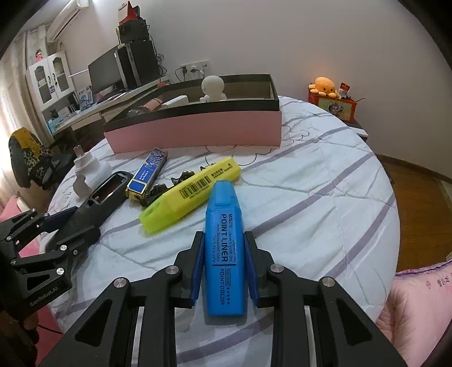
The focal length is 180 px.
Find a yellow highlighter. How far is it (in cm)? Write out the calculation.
Position in the image: (192, 195)
Edge pixels: (180, 182), (198, 207)
Size in pixels = √((198 − 180)² + (207 − 182)²) = 31 px
Actual size ≈ 2.7 cm
Distance = focal length × actual size / size in pixels = 180 × 2.7 / 31 = 15.7 cm
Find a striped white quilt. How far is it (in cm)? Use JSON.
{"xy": [311, 198], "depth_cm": 13.9}
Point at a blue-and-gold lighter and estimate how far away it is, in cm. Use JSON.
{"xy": [147, 172], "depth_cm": 18.4}
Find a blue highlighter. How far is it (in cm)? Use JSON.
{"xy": [223, 214], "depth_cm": 11.8}
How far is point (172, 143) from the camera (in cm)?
23.4
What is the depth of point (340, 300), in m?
0.051
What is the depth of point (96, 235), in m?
0.137
